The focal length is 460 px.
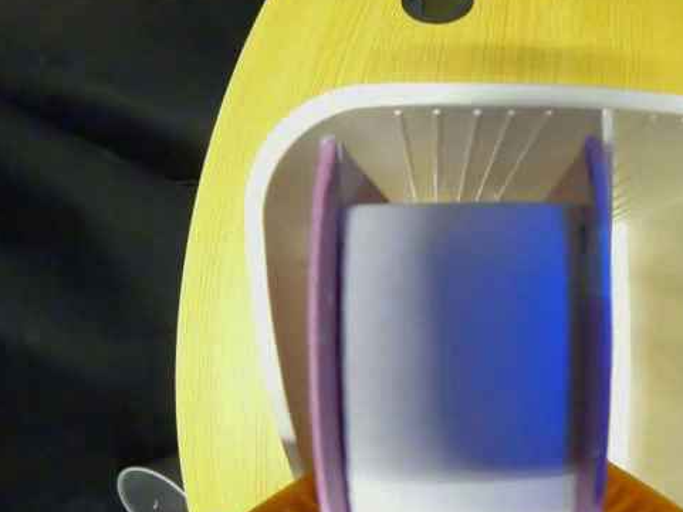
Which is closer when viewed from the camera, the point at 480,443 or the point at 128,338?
the point at 480,443

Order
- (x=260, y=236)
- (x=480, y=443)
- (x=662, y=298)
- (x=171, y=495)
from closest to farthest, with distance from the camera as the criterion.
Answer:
(x=480, y=443) < (x=260, y=236) < (x=662, y=298) < (x=171, y=495)

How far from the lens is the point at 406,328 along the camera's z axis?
76 mm

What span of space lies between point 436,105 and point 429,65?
0.762ft

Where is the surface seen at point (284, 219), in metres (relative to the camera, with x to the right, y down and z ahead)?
(-0.015, -0.011, 0.117)

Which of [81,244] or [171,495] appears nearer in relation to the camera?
[81,244]

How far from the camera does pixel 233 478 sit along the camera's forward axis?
0.976 ft

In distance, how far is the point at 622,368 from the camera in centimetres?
25.9

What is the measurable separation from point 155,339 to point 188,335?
0.482m

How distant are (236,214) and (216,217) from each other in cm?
1.5

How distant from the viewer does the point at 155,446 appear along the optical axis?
0.889 meters

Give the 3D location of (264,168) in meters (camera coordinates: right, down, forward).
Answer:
(-0.019, -0.023, 0.105)

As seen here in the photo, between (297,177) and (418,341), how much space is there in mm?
62

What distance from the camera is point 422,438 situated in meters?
0.073

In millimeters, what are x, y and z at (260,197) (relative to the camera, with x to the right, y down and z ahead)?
(-20, -15, 106)

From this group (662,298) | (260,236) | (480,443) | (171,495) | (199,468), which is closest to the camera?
(480,443)

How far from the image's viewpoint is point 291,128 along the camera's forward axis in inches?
4.08

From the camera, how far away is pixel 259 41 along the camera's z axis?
1.030 feet

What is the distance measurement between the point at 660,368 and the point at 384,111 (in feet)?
0.768

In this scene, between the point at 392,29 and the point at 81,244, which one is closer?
the point at 392,29

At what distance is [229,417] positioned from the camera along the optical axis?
29.5 centimetres

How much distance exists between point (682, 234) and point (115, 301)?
66.4 cm

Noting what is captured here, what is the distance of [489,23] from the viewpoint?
29.1cm
